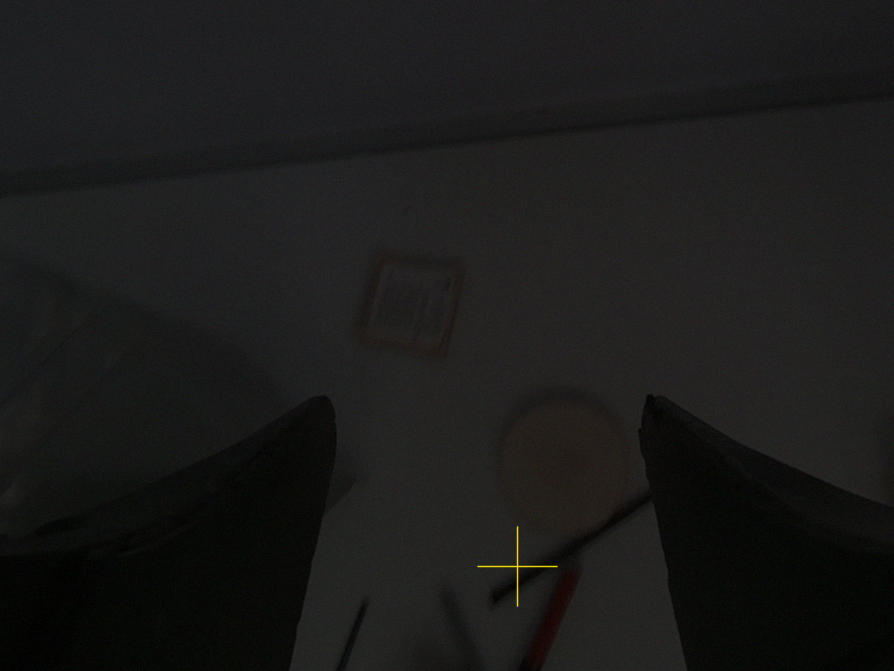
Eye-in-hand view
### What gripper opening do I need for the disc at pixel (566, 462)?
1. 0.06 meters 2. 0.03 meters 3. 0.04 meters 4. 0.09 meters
4

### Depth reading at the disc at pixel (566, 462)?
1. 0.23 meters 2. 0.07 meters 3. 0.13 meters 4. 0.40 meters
4

